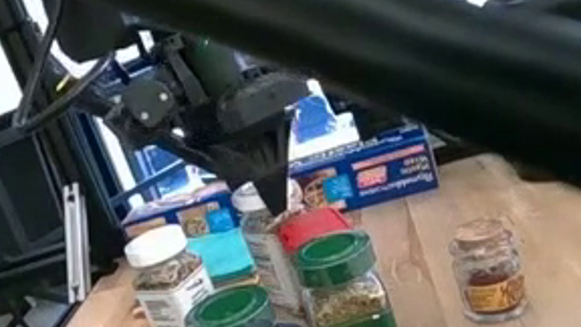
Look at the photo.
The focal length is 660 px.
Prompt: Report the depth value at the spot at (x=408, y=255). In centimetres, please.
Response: ~56.3 cm

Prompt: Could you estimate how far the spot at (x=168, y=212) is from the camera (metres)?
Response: ~0.719 m

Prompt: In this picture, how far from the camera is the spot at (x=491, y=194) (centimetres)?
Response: ~63.1 cm

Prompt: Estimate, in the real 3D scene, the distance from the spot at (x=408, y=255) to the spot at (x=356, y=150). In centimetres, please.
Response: ~15.8 cm

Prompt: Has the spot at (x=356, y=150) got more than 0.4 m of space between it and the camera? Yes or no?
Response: Yes

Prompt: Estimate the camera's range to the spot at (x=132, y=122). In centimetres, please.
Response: ~44.7 cm

